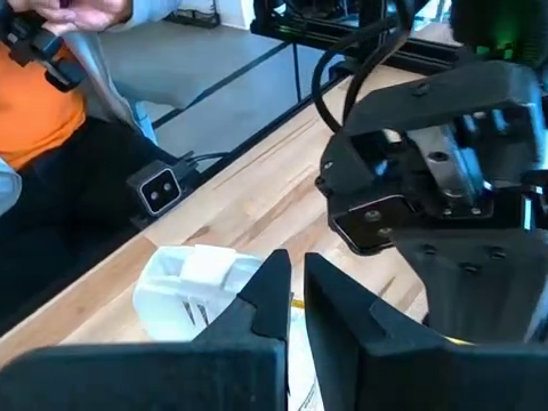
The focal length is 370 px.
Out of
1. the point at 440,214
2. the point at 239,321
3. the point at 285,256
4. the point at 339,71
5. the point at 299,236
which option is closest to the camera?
the point at 239,321

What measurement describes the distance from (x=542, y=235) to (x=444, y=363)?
0.108 meters

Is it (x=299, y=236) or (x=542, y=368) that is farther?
(x=299, y=236)

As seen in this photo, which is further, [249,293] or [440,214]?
[440,214]

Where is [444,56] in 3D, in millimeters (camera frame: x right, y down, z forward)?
(261, -228, 562)

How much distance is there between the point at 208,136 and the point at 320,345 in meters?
1.631

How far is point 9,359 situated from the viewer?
1.046 feet

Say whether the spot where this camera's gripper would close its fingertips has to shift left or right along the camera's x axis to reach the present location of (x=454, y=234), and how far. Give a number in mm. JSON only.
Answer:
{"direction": "right", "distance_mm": 59}

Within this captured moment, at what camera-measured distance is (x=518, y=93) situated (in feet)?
0.342

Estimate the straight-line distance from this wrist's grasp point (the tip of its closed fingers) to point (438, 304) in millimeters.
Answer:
70

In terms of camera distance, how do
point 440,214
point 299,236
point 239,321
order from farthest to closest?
point 299,236 → point 440,214 → point 239,321

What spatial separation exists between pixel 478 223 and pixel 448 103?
5.1cm

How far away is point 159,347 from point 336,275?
0.188ft

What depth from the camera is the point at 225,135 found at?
1634 mm

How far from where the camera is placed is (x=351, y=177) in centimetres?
18.6

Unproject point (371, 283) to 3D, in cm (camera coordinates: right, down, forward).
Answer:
(8.8, 7.0, 33.1)

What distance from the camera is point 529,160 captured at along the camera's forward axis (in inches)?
5.56

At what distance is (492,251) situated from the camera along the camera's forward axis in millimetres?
131

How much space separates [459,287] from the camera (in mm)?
141

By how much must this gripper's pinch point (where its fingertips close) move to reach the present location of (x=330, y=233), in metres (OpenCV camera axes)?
(0.049, 0.010, 0.267)

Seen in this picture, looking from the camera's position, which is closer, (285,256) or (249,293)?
(249,293)

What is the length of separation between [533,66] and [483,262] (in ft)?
0.306

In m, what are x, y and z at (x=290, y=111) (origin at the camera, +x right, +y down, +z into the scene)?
(0.024, -0.137, 0.538)

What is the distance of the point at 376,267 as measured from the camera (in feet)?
1.120

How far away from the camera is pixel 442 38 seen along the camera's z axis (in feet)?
1.969

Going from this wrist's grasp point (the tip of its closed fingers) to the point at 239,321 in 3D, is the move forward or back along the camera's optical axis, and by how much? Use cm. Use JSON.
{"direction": "back", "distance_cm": 4.4}

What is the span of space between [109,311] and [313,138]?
315mm
